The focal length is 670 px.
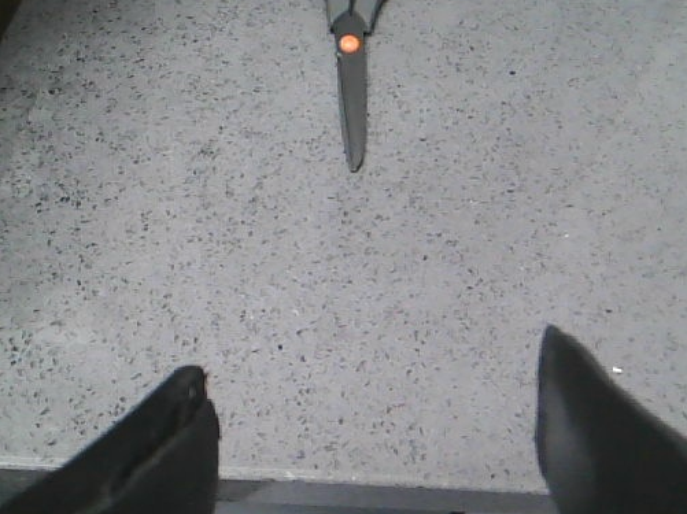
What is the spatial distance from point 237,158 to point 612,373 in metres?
0.187

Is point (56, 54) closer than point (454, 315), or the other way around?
point (454, 315)

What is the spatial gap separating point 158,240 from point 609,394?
0.226 meters

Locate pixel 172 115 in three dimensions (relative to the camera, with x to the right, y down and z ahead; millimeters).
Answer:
(-82, -68, 324)

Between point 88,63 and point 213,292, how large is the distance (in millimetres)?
146

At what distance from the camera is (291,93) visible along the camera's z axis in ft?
1.109

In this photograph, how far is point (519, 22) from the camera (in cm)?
38.0

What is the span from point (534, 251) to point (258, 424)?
5.52 inches

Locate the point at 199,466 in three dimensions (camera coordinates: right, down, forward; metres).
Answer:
(-0.022, 0.032, 0.107)

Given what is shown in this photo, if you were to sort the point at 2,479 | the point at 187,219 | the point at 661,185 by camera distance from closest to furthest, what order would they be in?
the point at 2,479 → the point at 187,219 → the point at 661,185

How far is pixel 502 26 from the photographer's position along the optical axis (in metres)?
0.377

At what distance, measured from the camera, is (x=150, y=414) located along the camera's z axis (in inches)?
3.78

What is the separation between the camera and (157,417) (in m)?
0.095

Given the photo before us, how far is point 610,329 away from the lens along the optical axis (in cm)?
28.1

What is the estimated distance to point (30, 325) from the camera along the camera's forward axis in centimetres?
26.5

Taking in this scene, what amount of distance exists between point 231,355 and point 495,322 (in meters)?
0.108

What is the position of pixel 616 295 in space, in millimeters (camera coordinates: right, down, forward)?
(118, 17, 290)

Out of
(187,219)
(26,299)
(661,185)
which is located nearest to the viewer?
(26,299)

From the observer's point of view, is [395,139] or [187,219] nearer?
[187,219]

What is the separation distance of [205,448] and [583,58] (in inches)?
13.12

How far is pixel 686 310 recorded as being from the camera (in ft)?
0.944

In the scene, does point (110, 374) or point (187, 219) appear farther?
point (187, 219)

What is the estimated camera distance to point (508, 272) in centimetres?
29.2
